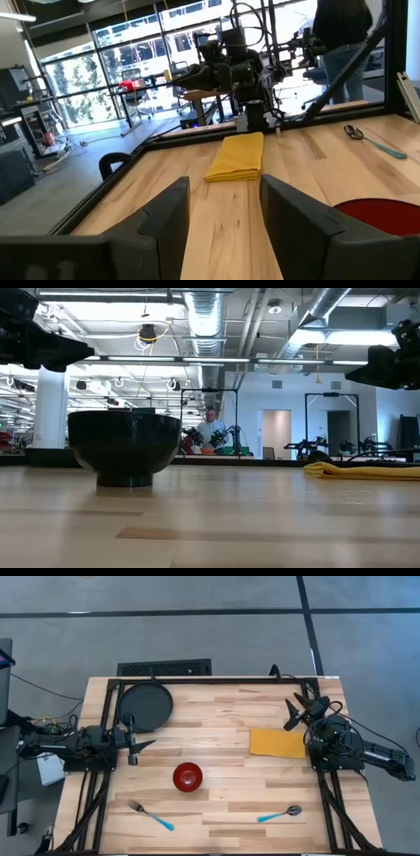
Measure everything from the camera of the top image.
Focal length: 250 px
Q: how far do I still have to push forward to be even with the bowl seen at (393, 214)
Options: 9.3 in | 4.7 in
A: 4.7 in
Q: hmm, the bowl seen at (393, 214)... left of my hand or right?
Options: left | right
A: right
